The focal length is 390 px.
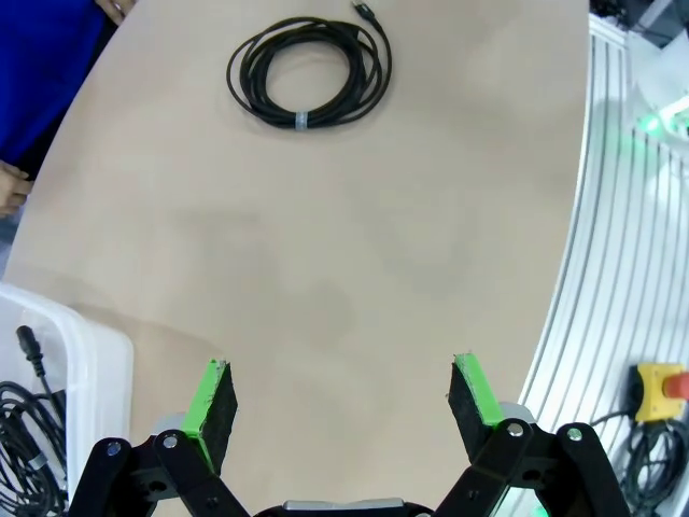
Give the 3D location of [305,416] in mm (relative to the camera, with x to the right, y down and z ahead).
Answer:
(-34, 133, 326)

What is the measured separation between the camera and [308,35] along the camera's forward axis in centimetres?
36.6

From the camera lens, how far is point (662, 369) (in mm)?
393

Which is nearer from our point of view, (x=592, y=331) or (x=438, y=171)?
(x=438, y=171)

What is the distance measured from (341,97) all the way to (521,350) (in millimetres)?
289

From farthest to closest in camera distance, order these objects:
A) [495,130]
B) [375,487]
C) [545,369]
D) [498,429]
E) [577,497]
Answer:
[545,369] > [495,130] > [375,487] > [498,429] > [577,497]

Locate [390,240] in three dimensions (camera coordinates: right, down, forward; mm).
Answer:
(41, -22, 343)

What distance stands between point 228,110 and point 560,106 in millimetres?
354

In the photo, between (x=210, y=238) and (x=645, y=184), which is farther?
(x=645, y=184)

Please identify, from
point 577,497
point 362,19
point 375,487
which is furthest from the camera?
point 362,19

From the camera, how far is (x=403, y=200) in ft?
1.139

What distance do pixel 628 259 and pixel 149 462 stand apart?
2.013 feet

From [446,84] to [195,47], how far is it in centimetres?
28.8

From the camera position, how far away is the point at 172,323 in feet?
1.127

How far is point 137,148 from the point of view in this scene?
1.219 ft

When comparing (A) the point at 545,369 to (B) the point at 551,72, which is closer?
(B) the point at 551,72

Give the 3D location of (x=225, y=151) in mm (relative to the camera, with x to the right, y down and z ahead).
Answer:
(-117, -113, 364)

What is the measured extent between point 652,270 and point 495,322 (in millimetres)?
369

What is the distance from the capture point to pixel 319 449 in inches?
12.65

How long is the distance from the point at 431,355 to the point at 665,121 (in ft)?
1.946

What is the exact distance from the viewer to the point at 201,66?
38.0 cm

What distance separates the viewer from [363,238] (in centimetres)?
34.5

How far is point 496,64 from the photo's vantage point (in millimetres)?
362
